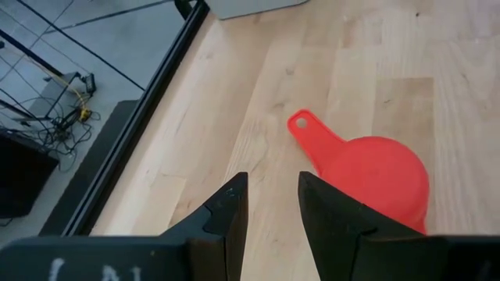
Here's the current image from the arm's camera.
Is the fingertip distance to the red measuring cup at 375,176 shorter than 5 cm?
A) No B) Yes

A)

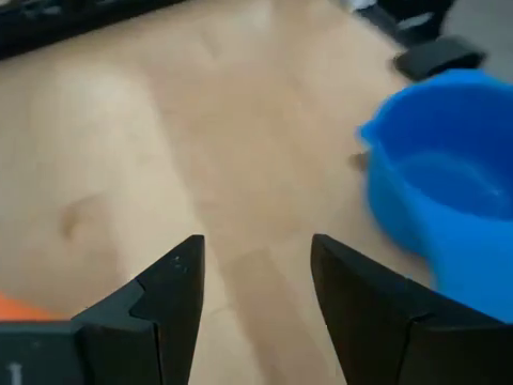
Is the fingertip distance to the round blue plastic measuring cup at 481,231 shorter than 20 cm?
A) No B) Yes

B)

